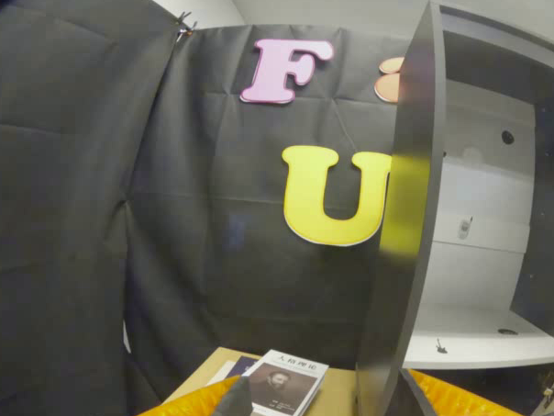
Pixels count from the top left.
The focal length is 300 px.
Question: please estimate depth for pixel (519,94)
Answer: 0.51 m.

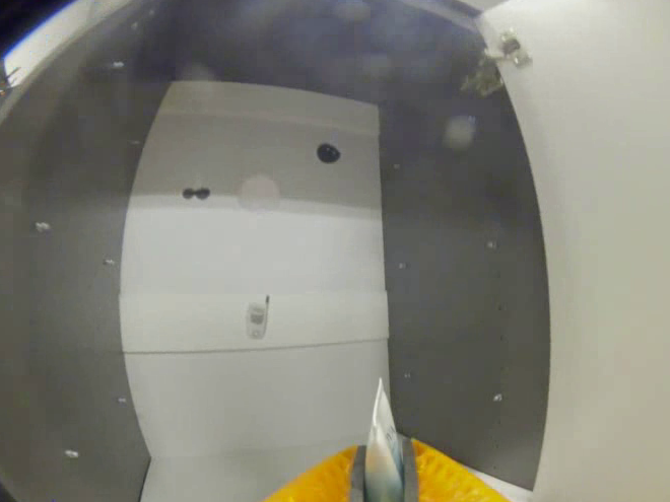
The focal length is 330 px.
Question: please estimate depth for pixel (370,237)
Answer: 0.51 m.

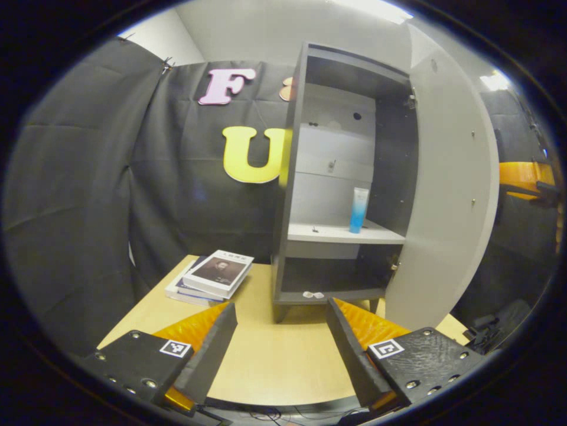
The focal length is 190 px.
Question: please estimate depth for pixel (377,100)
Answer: 0.64 m.

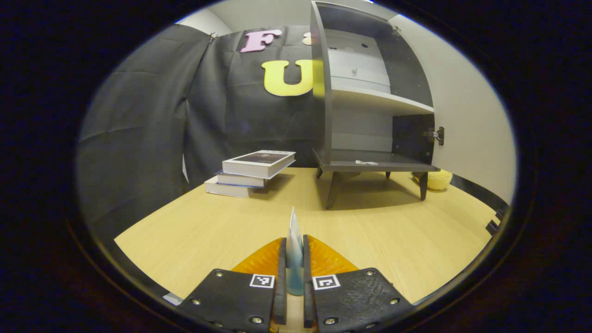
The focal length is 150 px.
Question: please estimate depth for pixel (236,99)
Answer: 0.74 m.

